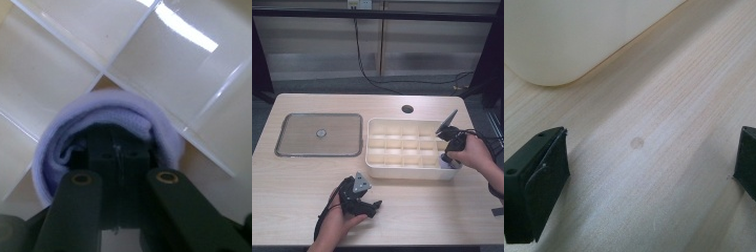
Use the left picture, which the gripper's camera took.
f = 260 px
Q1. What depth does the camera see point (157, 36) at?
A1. 5.1 inches

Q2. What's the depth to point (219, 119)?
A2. 5.3 inches

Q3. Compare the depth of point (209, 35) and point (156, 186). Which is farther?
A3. Point (209, 35)

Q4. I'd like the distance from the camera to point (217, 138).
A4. 5.0 inches

